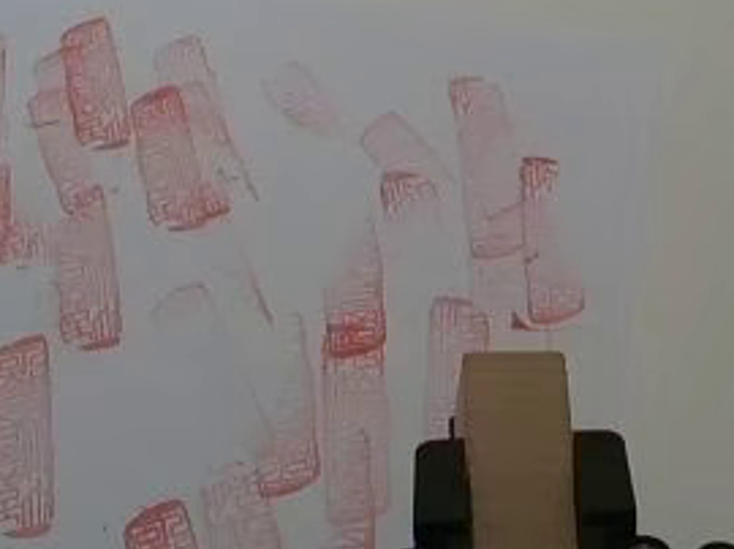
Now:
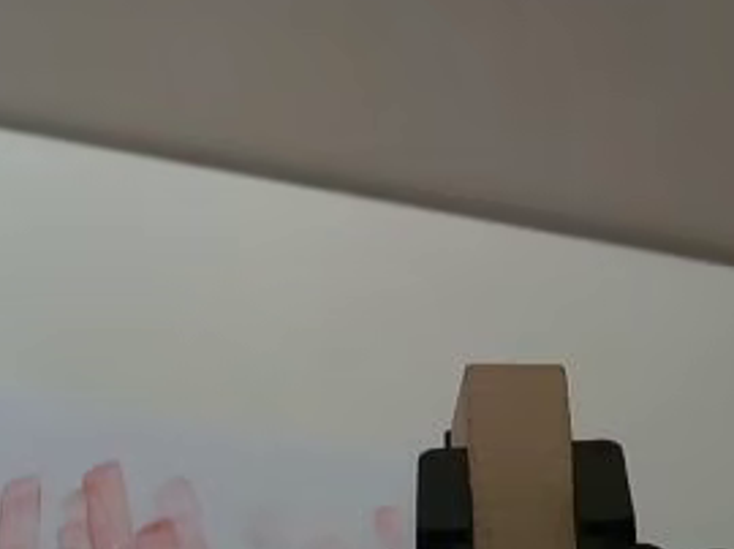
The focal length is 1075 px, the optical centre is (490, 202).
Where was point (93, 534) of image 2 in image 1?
[76, 104]
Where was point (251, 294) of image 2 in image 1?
out of view
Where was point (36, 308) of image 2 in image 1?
out of view
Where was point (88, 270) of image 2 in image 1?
out of view
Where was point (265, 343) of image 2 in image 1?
out of view
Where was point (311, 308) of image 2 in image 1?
out of view
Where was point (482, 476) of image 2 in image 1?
on the gripper
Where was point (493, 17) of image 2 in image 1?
out of view
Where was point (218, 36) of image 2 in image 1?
out of view
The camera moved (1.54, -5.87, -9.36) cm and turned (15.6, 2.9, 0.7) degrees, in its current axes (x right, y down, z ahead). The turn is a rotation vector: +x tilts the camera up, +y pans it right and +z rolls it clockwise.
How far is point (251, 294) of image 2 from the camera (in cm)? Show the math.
Match in image 1: out of view, so can't triangulate
Estimated depth ≈ 40.9 cm
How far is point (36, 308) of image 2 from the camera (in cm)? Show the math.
Match in image 1: out of view, so can't triangulate
Estimated depth ≈ 39.8 cm
